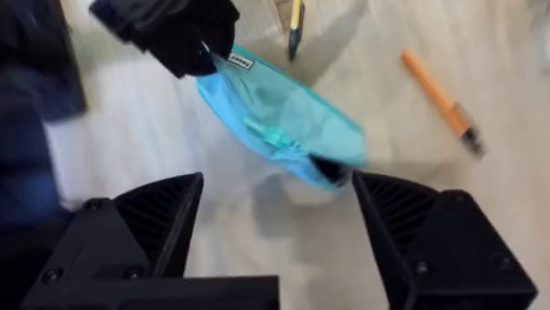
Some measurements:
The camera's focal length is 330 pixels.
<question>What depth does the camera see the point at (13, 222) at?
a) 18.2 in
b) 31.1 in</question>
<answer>a) 18.2 in</answer>
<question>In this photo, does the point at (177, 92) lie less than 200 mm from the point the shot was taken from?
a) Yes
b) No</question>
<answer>b) No</answer>
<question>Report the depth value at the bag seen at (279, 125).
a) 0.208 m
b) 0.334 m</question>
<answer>b) 0.334 m</answer>
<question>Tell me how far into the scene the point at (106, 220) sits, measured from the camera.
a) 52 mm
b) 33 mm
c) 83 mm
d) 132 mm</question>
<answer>d) 132 mm</answer>
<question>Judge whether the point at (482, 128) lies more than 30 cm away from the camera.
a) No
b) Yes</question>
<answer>b) Yes</answer>
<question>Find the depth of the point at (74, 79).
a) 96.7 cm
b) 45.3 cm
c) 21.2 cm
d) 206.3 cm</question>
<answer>b) 45.3 cm</answer>
